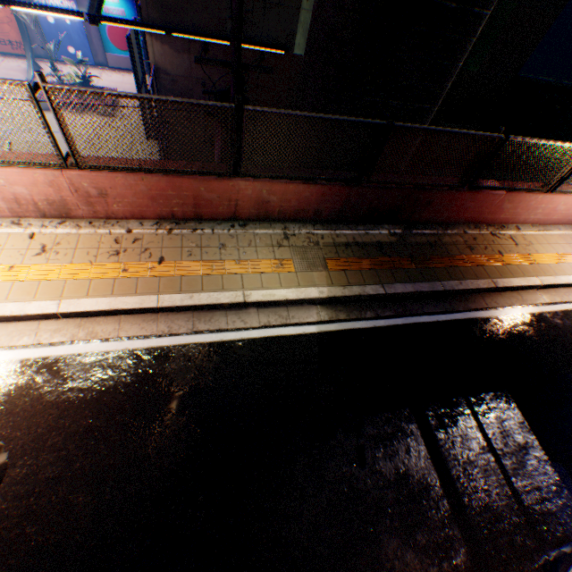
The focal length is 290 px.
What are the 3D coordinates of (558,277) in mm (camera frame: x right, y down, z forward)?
(6568, -205, 6902)

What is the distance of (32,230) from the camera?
16.3 ft

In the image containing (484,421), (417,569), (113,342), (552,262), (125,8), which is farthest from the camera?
(125,8)

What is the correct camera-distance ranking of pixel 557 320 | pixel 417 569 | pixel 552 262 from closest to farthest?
pixel 417 569 → pixel 557 320 → pixel 552 262

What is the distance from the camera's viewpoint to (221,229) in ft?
19.0

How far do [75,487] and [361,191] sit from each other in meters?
6.42

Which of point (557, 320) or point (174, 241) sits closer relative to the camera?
point (174, 241)

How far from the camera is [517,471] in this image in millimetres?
4293

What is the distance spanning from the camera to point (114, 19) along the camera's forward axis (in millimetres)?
9953

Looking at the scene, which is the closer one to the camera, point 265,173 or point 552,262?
point 265,173

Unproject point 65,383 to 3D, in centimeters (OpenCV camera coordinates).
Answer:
(-300, 133, 389)

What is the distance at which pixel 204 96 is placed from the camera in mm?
13812

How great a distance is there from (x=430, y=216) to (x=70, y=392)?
7790mm

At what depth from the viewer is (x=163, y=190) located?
509cm

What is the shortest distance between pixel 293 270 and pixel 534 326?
531 centimetres

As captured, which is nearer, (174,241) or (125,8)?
(174,241)

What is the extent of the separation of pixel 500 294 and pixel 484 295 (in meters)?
0.43

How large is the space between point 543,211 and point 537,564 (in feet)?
25.4

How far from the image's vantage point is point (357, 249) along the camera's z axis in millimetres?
6191

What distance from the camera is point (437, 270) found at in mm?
6270

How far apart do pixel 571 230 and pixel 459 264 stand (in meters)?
4.81

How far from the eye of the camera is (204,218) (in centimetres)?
576

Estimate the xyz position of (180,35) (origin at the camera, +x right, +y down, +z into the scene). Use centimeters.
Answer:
(-388, -919, 1048)
